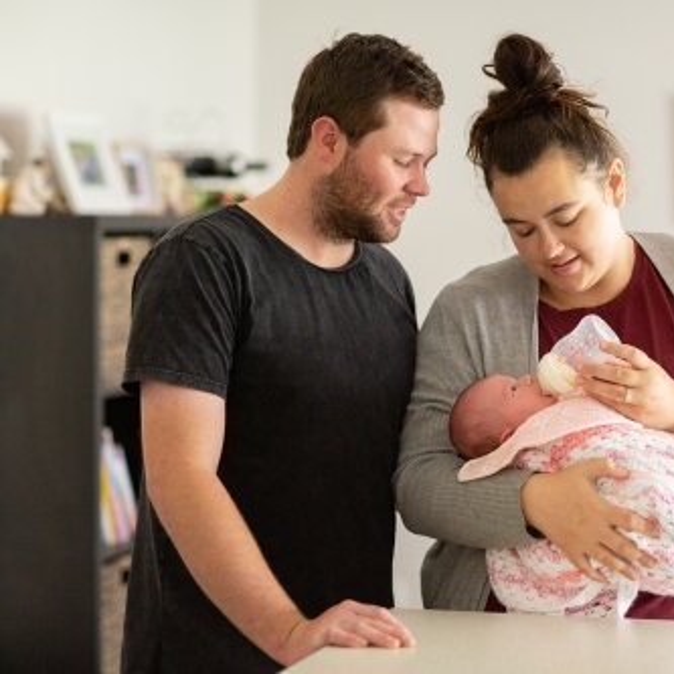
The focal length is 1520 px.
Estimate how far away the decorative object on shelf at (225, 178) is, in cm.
472.7
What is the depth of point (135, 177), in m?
4.395
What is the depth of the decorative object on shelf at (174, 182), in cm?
450.8
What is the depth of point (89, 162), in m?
4.086
